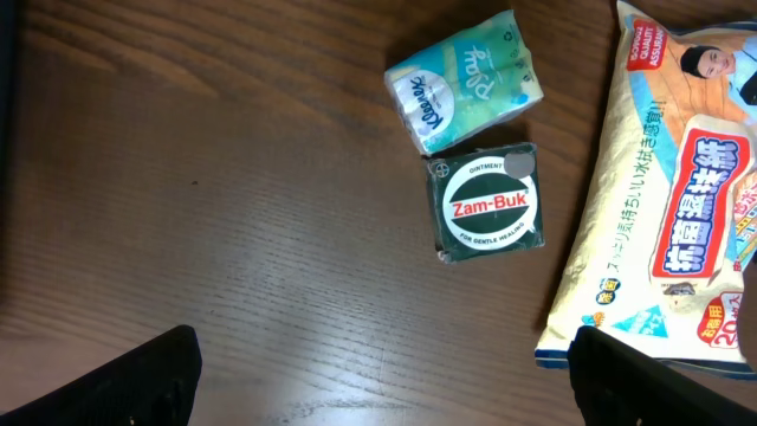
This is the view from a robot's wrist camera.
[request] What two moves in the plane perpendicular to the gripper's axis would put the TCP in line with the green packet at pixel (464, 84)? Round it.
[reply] right: 2 inches; up: 2 inches
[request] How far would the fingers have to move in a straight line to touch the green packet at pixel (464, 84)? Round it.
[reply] 6 inches
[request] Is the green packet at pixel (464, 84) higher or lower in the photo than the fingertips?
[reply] higher
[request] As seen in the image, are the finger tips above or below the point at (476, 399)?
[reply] above
